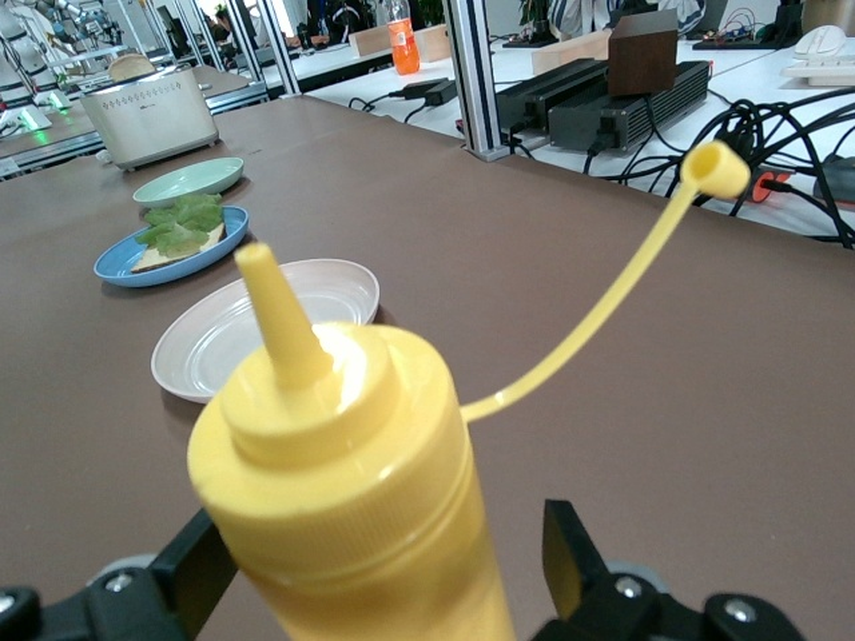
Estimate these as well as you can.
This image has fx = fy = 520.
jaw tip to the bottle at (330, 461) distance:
77 mm
